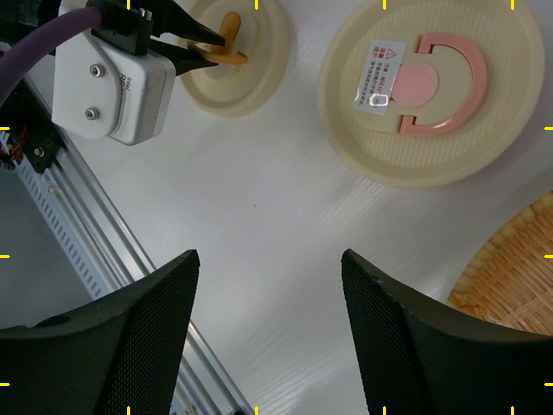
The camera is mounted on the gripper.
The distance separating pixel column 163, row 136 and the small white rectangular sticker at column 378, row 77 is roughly 25.3 centimetres.
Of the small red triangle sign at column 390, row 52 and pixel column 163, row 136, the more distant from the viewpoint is pixel column 163, row 136.
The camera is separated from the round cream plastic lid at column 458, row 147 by 18.1 centimetres.
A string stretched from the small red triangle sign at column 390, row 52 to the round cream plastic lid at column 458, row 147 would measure 6.4 centimetres.
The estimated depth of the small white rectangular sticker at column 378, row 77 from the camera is 19.1 centimetres.
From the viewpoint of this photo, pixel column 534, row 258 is 21.3 centimetres away.
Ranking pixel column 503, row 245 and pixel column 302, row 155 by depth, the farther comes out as pixel column 302, row 155.
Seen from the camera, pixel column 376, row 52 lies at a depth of 19.1 centimetres.
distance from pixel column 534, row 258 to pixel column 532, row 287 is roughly 2.0 centimetres
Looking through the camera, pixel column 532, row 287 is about 21.7 centimetres away.
